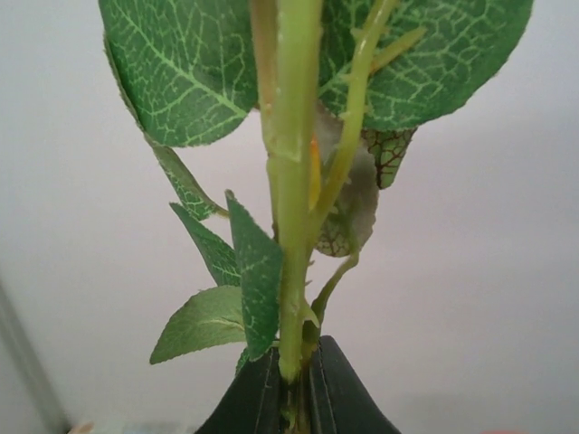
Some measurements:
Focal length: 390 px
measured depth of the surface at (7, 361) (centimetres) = 73.2
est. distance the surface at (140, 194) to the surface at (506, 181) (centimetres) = 50.5
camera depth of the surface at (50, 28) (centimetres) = 53.1
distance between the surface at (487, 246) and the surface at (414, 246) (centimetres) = 9.0
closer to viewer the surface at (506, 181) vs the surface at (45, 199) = surface at (506, 181)
